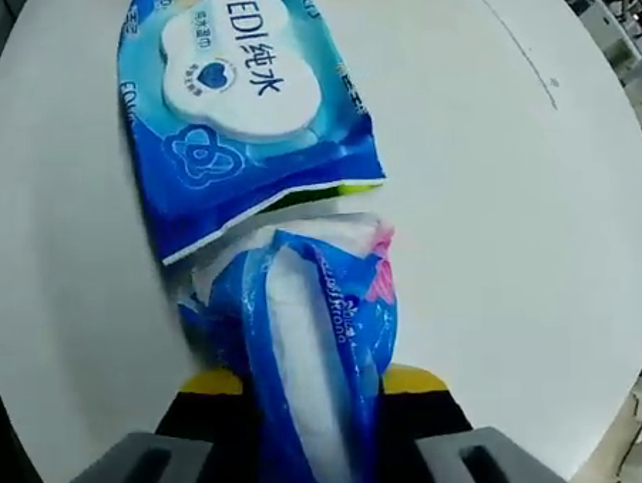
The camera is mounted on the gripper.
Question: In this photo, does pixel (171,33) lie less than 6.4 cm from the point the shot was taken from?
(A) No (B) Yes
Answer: A

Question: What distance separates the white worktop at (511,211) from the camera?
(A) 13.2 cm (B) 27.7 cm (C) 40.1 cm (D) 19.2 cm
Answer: D

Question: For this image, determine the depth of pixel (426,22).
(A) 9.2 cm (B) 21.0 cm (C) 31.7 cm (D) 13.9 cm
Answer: B

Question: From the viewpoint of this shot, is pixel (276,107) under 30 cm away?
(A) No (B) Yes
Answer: B

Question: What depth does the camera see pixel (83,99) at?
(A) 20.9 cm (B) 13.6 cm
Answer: B

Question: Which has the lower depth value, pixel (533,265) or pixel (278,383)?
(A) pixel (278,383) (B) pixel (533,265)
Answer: A

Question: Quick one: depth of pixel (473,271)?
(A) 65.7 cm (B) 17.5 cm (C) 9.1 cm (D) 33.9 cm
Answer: B

